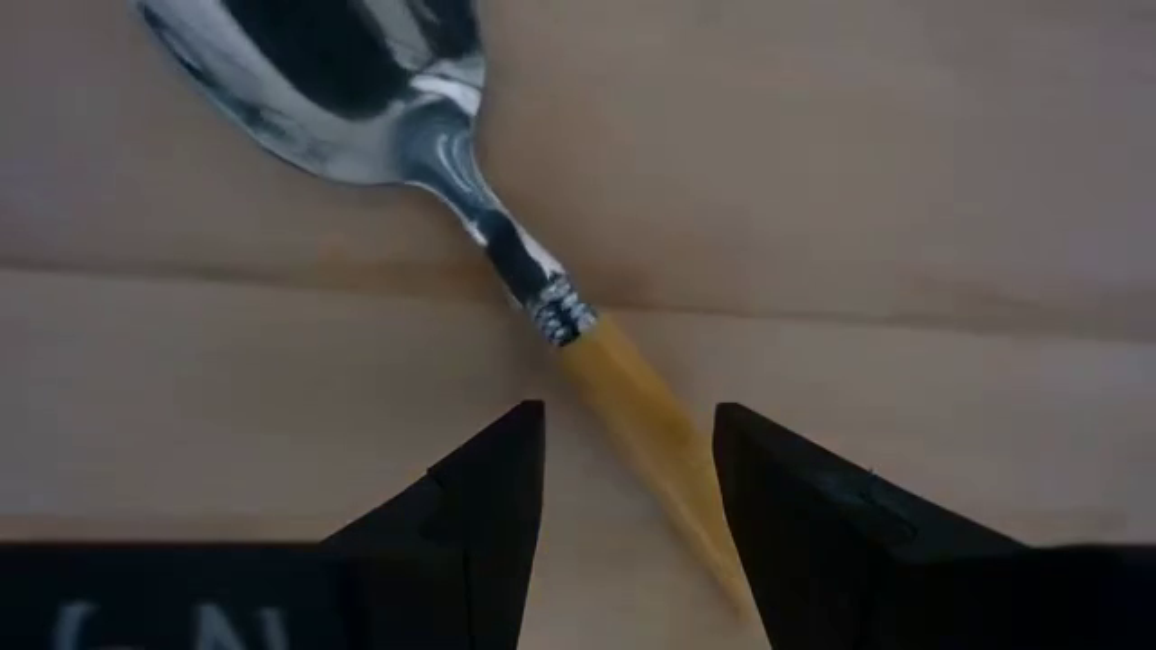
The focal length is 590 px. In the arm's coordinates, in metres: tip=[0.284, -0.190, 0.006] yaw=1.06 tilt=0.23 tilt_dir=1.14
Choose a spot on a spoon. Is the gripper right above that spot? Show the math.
Spoon: at (454, 181)
Spot straight below the gripper: (632, 425)
Offset right in the picture ≈ -0.030 m
Offset up in the picture ≈ 0.045 m
Picture right, in the arm's axes = (cos(yaw), sin(yaw)) = (cos(1.06), sin(1.06)) = (0.489, 0.872)
Picture up, in the arm's axes = (-sin(yaw), cos(yaw)) = (-0.872, 0.489)
Move = offset right × picture right + offset up × picture up = -0.030 × (0.489, 0.872) + 0.045 × (-0.872, 0.489) = (-0.054, -0.004) m
Goal = tip + move = (0.284, -0.190) + (-0.054, -0.004) = (0.230, -0.194) m
Length of the move = √((-0.054)² + (-0.004)²) = 0.054 m
Lined up (within 0.02 m)? 0.054 ≥ 0.02, so no
